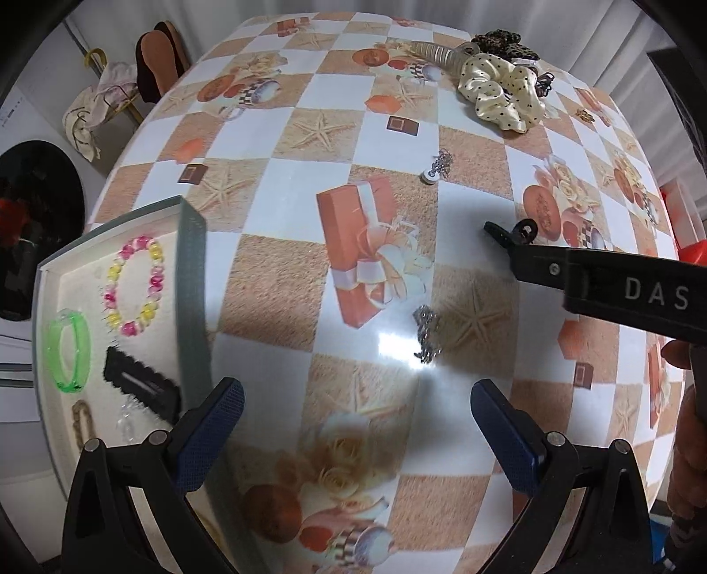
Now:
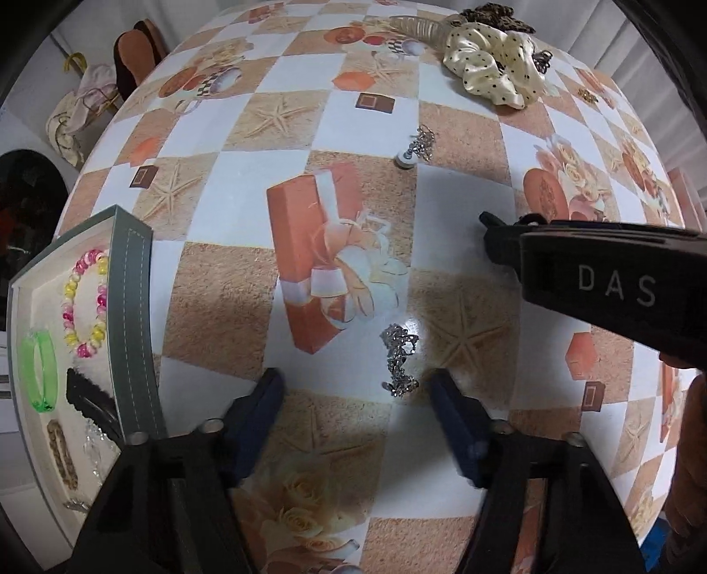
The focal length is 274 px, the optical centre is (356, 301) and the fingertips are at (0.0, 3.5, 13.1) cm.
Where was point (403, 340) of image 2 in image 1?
[429, 318]
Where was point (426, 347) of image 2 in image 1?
[447, 324]
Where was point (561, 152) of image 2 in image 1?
[557, 170]
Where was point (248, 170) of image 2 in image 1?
[296, 176]
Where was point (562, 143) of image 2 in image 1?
[558, 163]
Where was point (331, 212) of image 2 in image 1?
[371, 216]
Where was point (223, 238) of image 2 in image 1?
[278, 232]
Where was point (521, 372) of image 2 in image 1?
[521, 350]
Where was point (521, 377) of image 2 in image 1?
[521, 354]
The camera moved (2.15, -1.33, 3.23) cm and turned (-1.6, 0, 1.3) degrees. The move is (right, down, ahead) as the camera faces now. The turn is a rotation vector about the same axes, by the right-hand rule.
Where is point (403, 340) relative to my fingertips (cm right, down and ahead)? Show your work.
In image 1: (429, 318)
Lens distortion: small
Corrected for the turn = (429, 318) rotated by (1.6, 0, -1.3) degrees = (429, 309)
Disparity in y = 309 − 340 = -31 px
Pixels from centre = 309 − 301 = 8 px
Depth = (focal length × move down − pixels from centre × move ahead) ÷ disparity = (274 × (-1.33) − 8 × 3.23) ÷ (-31) = (-364.42 − 25.84) ÷ (-31) = -390.26 ÷ (-31) = 12.6 cm
Right of the camera = (x − centre x) × depth ÷ focal length = (403 − 356) × 12.6 ÷ 274 = 2.2 cm
Down from the camera = (y − centre y) × depth ÷ focal length = (340 − 301) × 12.6 ÷ 274 = 1.8 cm
From the fingertips = (right, down, depth) − fingertips = (2.2, 1.8, 12.6) − (0.0, 3.5, 13.1) = (2.2, -1.7, -0.5) cm
Between the fingers? maybe
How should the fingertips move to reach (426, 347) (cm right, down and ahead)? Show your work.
In image 1: (447, 324)
Lens distortion: small
Corrected for the turn = (447, 324) rotated by (1.6, 0, -1.3) degrees = (447, 314)
Disparity in y = 314 − 347 = -33 px
Pixels from centre = 314 − 301 = 13 px
Depth = (focal length × move down − pixels from centre × move ahead) ÷ disparity = (274 × (-1.33) − 13 × 3.23) ÷ (-33) = (-364.42 − 41.99) ÷ (-33) = -406.41 ÷ (-33) = 12.3 cm
Right of the camera = (x − centre x) × depth ÷ focal length = (426 − 356) × 12.3 ÷ 274 = 3.1 cm
Down from the camera = (y − centre y) × depth ÷ focal length = (347 − 301) × 12.3 ÷ 274 = 2.1 cm
From the fingertips = (right, down, depth) − fingertips = (3.1, 2.1, 12.3) − (0.0, 3.5, 13.1) = (3.1, -1.4, -0.8) cm
Between the fingers? maybe
